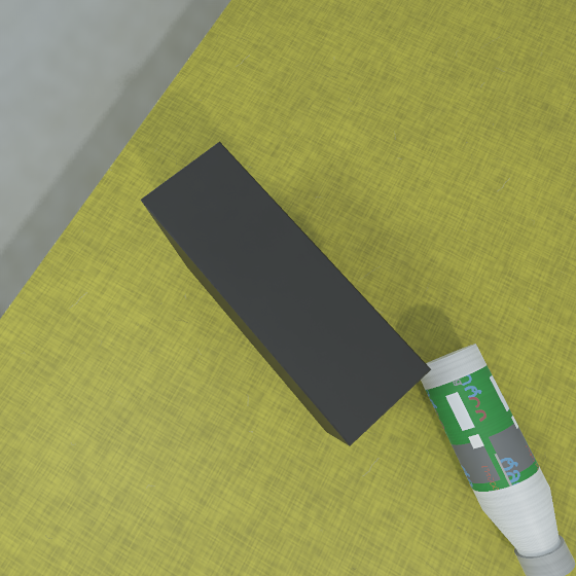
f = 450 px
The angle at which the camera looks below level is 75 deg.
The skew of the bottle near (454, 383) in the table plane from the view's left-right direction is 68 deg.
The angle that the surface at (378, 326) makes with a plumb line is 90 deg.
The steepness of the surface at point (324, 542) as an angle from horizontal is 0 deg.
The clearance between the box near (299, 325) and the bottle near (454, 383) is 2 centimeters.
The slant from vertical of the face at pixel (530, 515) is 70 deg.
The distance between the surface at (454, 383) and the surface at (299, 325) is 13 centimeters.
